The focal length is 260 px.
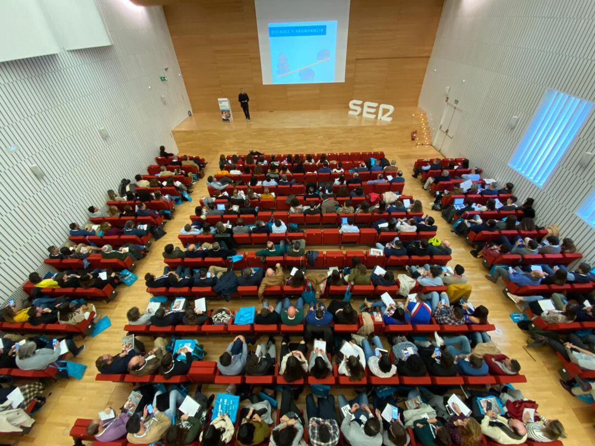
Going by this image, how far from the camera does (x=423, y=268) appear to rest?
5.57m

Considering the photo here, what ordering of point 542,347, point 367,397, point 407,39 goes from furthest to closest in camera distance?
point 407,39
point 542,347
point 367,397

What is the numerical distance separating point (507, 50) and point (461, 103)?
2313 millimetres

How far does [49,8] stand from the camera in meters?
6.34

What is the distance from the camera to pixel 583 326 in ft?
14.6

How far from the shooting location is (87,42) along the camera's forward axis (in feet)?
24.7

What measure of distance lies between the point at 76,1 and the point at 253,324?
9.75 meters

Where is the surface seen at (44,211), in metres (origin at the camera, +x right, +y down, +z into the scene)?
(-6.18, -0.28, 6.36)

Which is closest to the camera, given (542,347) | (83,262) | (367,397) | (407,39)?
(367,397)

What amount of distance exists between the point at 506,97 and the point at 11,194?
1321cm

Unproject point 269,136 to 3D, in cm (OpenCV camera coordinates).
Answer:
(-132, -401, 1213)

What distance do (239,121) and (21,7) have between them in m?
8.04

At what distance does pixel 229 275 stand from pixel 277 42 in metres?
11.8

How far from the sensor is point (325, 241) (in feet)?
21.9

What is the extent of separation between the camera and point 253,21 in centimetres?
1182

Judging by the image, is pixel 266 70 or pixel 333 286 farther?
pixel 266 70

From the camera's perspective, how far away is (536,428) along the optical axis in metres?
3.25

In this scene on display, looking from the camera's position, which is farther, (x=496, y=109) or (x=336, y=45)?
(x=336, y=45)

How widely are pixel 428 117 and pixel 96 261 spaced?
1420cm

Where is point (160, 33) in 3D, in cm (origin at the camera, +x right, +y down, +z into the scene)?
(-605, -836, 1148)

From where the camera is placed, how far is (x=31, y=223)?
6047 millimetres

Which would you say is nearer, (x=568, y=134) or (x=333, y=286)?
(x=333, y=286)

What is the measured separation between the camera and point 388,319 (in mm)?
4516
